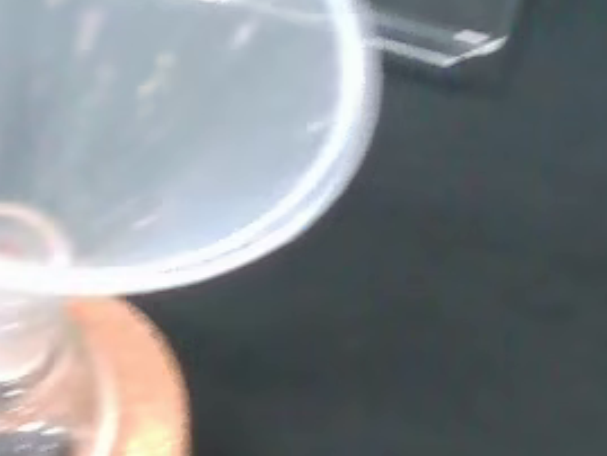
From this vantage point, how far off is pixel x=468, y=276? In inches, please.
Estimated at 13.4 in.

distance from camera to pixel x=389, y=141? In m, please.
0.362 m from the camera.

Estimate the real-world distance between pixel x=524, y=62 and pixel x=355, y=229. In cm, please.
My estimate is 7.5 cm.

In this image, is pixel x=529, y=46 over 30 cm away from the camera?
yes

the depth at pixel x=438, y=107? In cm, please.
The depth is 37.0 cm.

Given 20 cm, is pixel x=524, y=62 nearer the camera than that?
no

